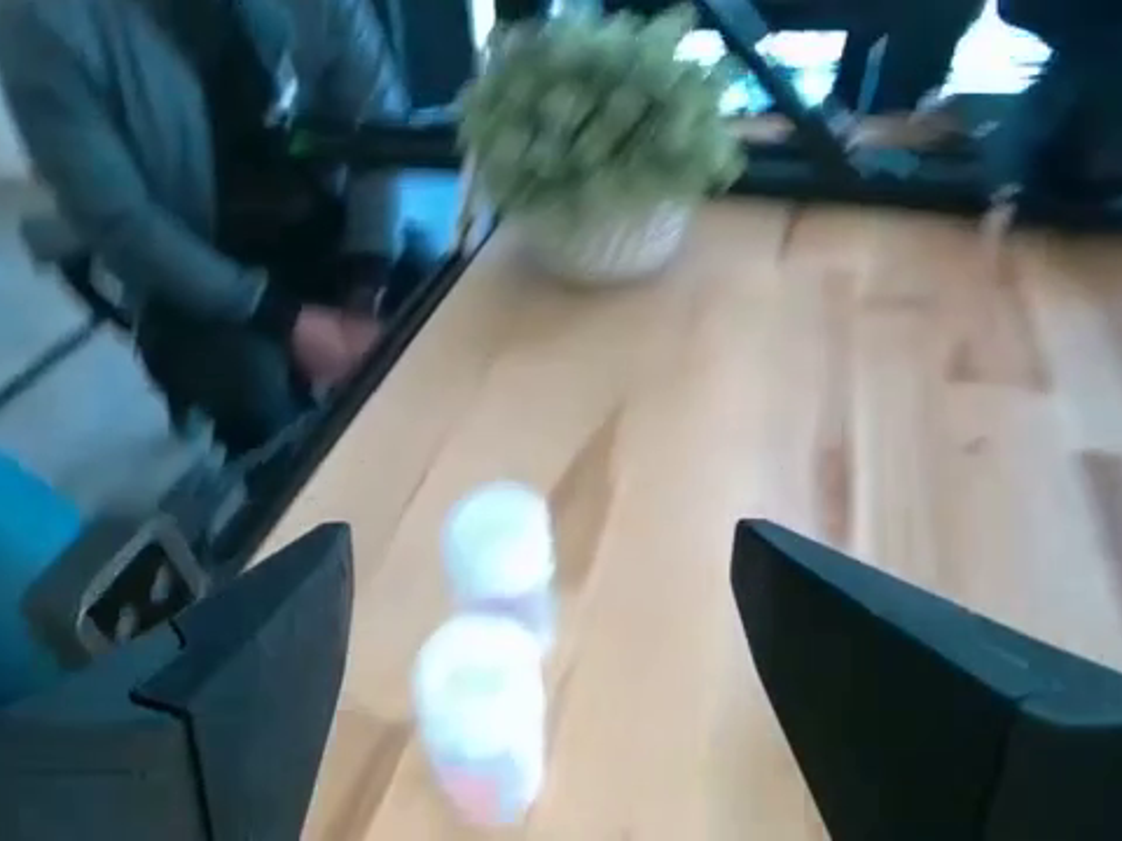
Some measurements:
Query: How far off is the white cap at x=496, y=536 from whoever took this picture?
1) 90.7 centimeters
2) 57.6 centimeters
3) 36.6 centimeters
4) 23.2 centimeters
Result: 4) 23.2 centimeters
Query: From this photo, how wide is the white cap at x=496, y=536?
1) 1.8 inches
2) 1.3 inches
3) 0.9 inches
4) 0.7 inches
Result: 2) 1.3 inches
